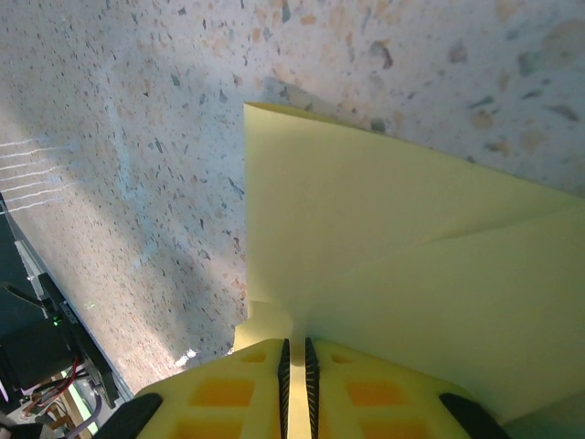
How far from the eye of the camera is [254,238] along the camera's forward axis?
3.68 inches

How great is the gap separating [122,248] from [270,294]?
0.393ft

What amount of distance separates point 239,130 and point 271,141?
0.46 inches

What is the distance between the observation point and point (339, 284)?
0.255 feet

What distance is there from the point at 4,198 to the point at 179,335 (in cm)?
53.9

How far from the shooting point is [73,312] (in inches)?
16.04

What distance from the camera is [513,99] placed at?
4.4 cm

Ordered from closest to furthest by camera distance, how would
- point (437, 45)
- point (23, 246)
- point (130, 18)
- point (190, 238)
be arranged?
point (437, 45)
point (130, 18)
point (190, 238)
point (23, 246)

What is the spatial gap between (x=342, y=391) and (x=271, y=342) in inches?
1.00

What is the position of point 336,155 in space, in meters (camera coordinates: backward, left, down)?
(-0.066, -0.008, -0.012)

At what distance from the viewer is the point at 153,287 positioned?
0.561 feet

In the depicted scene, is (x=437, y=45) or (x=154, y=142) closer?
(x=437, y=45)

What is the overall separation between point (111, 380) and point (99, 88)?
33.7cm

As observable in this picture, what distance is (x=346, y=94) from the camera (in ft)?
0.200

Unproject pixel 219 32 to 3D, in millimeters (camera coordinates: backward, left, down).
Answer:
(-78, 16, -42)

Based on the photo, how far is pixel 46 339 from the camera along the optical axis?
389mm

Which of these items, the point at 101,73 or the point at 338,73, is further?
the point at 101,73

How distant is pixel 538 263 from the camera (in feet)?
0.163

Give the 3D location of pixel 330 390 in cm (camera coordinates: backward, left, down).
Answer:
(-6.5, -0.7, 3.1)

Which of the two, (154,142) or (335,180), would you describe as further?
(154,142)

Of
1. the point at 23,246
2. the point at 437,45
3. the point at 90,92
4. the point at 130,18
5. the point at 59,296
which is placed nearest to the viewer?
the point at 437,45

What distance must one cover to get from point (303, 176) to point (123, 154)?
0.097 meters

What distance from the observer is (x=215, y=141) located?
0.093 metres
